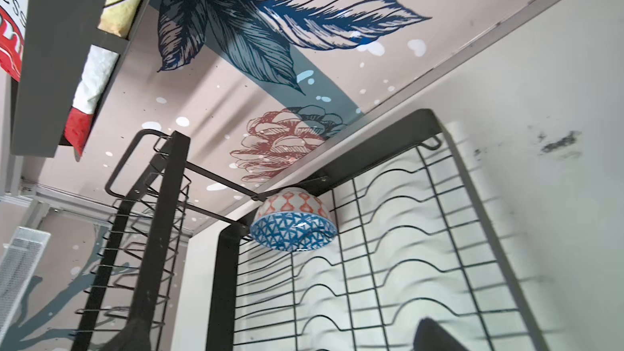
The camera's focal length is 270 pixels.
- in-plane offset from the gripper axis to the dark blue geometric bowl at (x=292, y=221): Right: 2 centimeters and down: 13 centimeters
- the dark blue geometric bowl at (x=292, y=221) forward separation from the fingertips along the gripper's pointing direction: 25 centimeters
